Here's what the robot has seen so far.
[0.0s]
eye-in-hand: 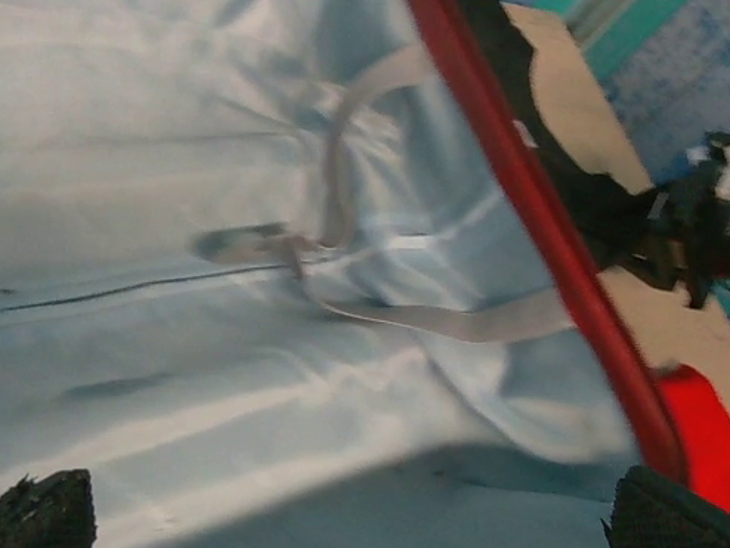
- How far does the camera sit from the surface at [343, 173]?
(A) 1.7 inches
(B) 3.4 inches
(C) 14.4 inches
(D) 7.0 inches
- (C) 14.4 inches
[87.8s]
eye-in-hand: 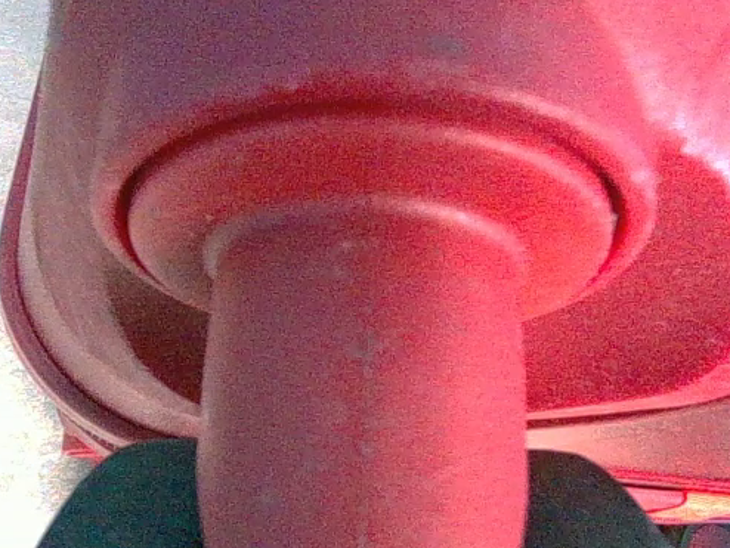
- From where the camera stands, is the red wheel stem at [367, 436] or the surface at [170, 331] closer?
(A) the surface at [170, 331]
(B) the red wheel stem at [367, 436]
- (B) the red wheel stem at [367, 436]
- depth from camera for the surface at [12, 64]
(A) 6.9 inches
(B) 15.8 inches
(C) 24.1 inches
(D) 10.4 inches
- (D) 10.4 inches
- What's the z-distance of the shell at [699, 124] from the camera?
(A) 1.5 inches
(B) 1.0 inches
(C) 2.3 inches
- (C) 2.3 inches
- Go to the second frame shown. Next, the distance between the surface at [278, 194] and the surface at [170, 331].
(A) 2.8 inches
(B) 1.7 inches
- (B) 1.7 inches
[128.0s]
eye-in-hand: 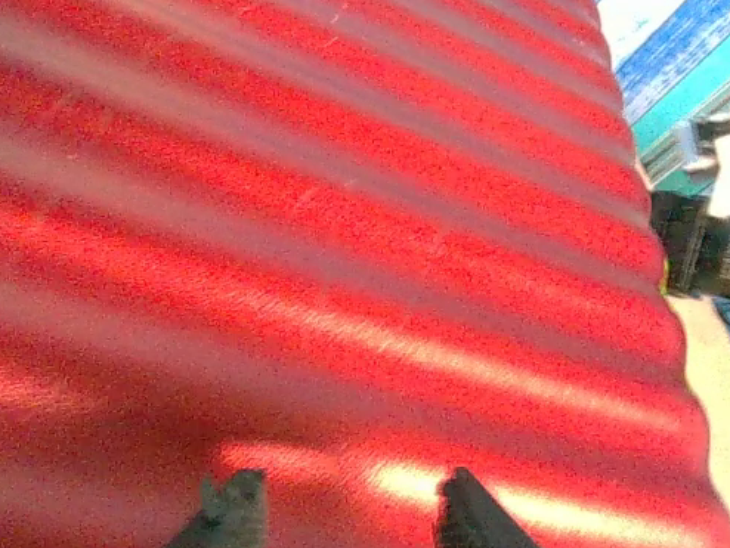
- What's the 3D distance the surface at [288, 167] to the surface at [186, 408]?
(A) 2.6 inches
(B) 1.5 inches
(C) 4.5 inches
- (A) 2.6 inches
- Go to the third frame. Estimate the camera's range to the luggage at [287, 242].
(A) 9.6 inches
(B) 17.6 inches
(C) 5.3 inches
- (C) 5.3 inches
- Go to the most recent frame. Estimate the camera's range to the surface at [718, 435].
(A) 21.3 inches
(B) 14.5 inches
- (A) 21.3 inches
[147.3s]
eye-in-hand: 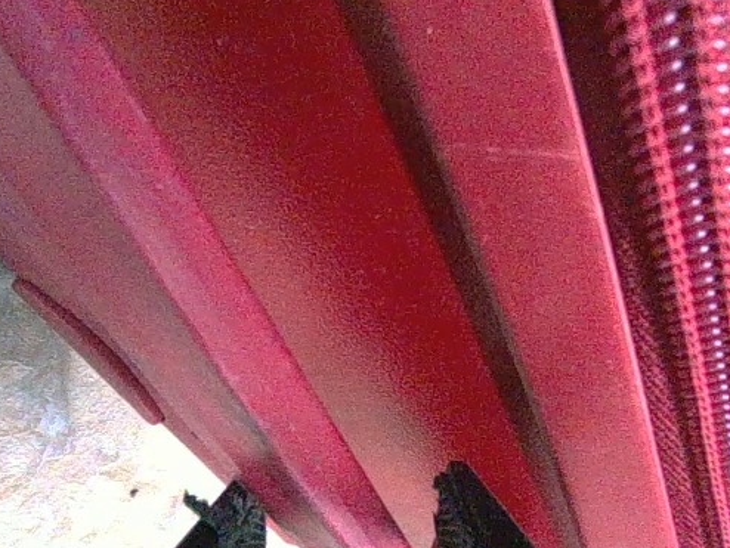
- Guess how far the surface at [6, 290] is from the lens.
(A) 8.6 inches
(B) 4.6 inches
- (B) 4.6 inches
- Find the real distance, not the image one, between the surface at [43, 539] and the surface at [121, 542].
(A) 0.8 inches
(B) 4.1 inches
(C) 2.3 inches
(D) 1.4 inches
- (A) 0.8 inches
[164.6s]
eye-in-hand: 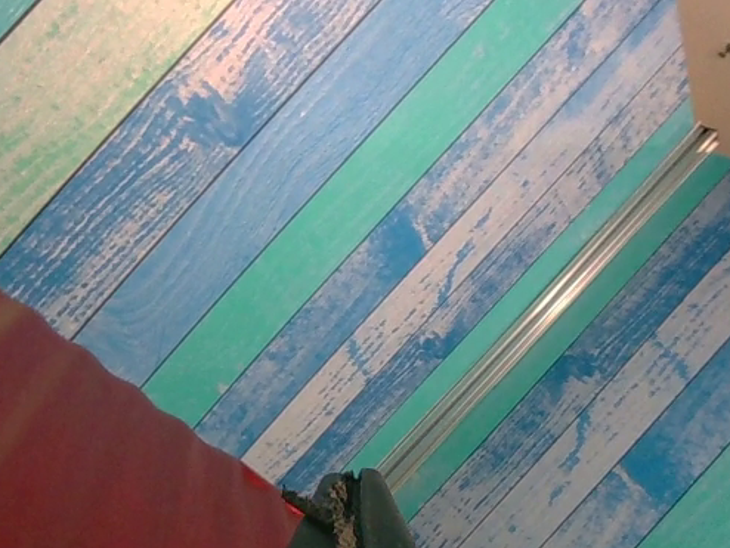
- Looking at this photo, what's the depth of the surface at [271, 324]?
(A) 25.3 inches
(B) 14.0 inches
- (A) 25.3 inches
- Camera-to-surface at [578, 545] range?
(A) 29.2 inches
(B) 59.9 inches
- (A) 29.2 inches
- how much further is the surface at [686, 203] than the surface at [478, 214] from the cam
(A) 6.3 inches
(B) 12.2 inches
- (A) 6.3 inches
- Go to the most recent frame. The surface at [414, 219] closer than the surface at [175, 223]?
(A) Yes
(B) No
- (B) No
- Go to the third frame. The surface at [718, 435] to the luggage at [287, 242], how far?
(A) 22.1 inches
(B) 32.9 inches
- (A) 22.1 inches
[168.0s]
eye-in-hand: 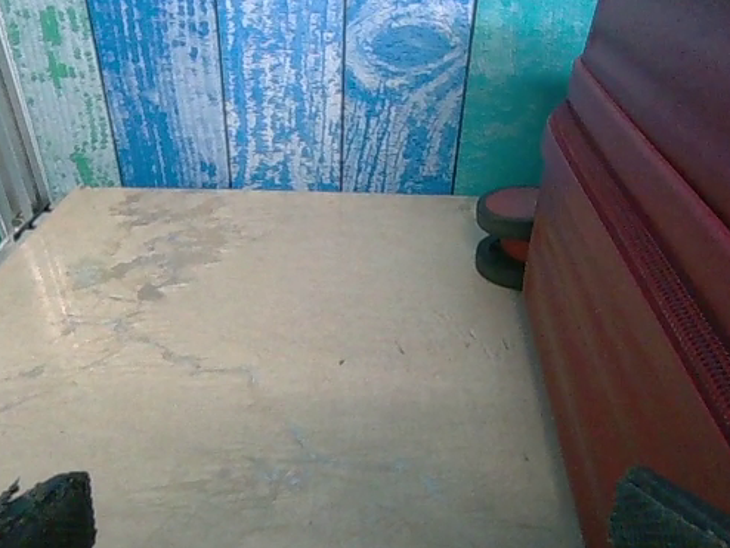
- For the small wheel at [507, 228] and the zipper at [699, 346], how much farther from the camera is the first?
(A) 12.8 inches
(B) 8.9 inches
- (B) 8.9 inches
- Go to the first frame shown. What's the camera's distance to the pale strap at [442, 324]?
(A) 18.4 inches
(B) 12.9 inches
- (B) 12.9 inches
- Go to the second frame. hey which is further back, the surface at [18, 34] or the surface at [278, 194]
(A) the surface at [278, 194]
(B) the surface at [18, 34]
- (B) the surface at [18, 34]
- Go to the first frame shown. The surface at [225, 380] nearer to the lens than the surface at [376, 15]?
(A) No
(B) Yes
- (B) Yes
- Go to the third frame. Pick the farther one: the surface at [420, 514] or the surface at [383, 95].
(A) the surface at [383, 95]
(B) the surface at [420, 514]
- (A) the surface at [383, 95]
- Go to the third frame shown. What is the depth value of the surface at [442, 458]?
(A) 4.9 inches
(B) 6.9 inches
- (A) 4.9 inches
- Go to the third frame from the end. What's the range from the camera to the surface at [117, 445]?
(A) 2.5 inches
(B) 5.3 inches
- (B) 5.3 inches
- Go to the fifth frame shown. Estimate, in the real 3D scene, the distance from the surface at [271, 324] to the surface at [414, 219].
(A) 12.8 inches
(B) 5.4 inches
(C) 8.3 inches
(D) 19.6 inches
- (C) 8.3 inches
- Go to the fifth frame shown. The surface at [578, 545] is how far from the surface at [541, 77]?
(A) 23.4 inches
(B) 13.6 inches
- (A) 23.4 inches
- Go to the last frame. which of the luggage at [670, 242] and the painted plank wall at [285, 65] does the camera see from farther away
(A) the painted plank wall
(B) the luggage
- (A) the painted plank wall
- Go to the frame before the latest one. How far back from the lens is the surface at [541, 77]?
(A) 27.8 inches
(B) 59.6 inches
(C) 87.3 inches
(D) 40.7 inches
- (A) 27.8 inches
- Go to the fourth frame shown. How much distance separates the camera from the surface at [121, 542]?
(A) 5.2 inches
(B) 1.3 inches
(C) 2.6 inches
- (A) 5.2 inches
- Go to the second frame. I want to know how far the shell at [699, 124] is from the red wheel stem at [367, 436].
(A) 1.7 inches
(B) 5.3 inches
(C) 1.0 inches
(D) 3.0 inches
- (A) 1.7 inches
